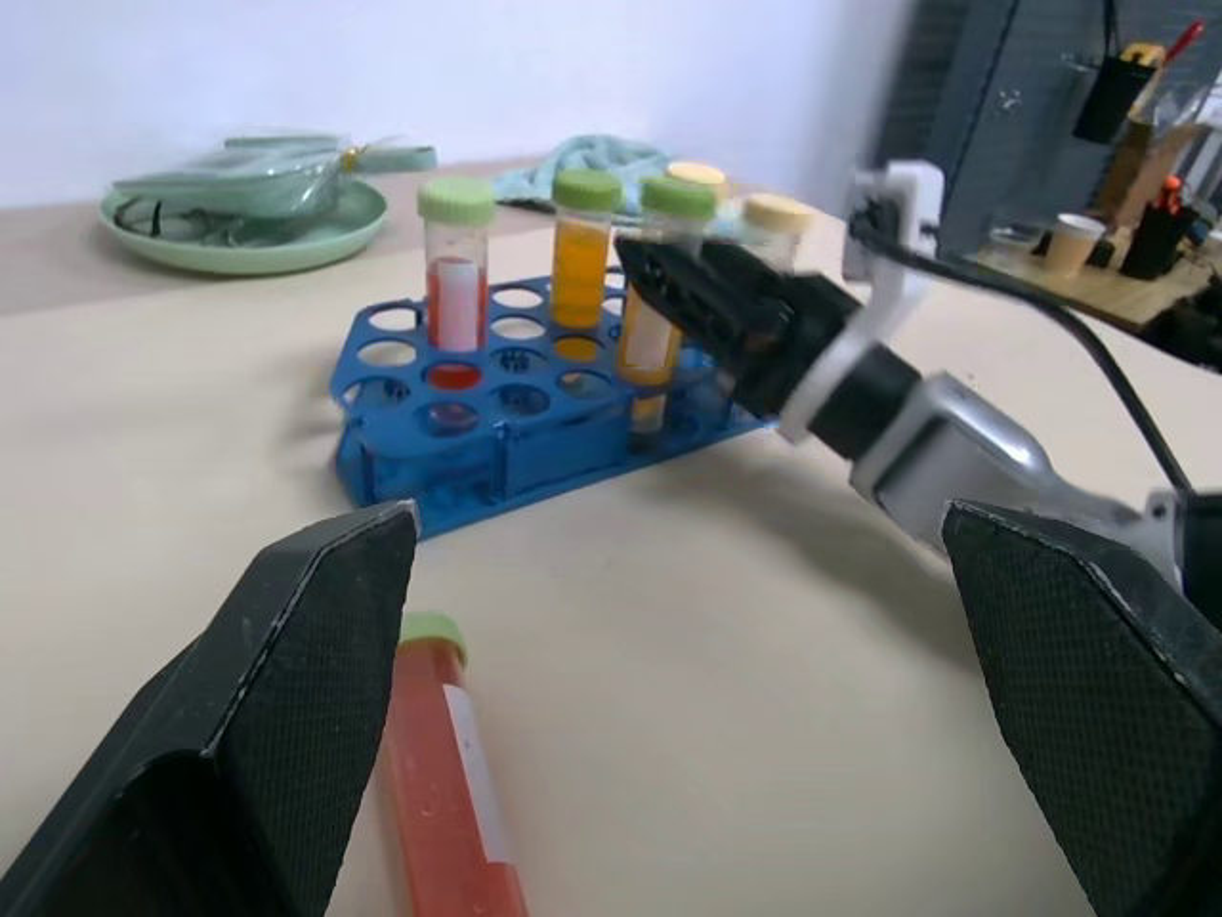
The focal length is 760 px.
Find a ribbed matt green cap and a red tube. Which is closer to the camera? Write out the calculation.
Ribbed matt green cap: at (669, 195), depth ≈ 40.0 cm
Red tube: at (451, 835), depth ≈ 19.9 cm
Comparison: 19.9 < 40.0
Closer: red tube
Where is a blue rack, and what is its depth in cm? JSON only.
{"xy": [537, 430], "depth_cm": 32.9}
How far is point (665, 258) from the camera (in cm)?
32.8
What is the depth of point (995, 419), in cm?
28.5
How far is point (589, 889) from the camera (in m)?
0.209
